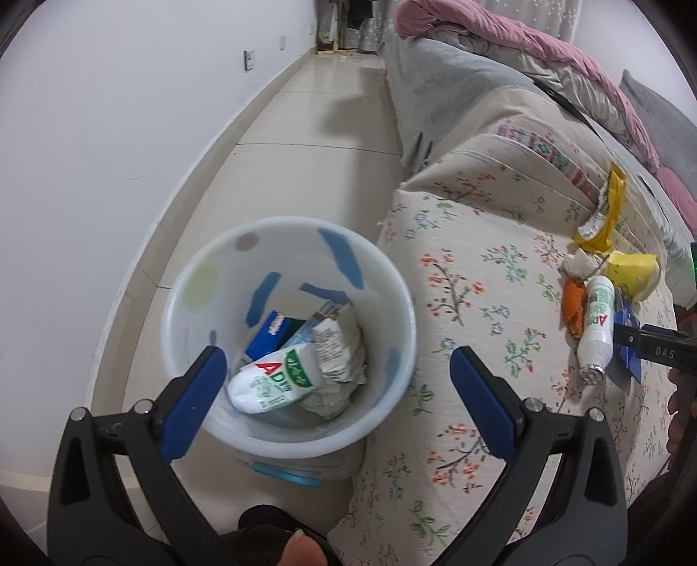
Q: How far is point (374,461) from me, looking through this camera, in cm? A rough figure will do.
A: 22 cm
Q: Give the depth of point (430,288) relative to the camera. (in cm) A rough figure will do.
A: 18 cm
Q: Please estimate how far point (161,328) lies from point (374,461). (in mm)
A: 227 mm
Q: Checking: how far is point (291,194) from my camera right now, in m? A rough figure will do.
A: 0.69 m
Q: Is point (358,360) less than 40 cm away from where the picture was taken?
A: yes
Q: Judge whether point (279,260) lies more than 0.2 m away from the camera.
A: yes
